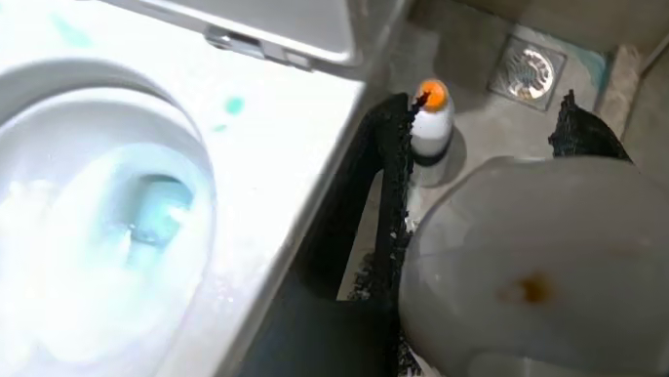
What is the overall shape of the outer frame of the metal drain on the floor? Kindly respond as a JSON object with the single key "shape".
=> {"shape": "square"}
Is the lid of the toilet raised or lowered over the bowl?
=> The lid is raised, leaving the bowl uncovered.
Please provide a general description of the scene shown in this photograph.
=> The photograph looks down into a bathroom, with a white toilet on the left that has bluish-green liquid in its bowl and similarly coloured spots on its surface. Dark gripper parts and a translucent, rounded object with a brownish-orange spot occupy the centre and right foreground. Behind them, a white bottle with an orange top and a metal drain can be seen on the greyish floor.
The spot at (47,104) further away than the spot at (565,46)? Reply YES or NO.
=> NO
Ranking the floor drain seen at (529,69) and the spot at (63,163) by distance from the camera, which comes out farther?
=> floor drain seen at (529,69)
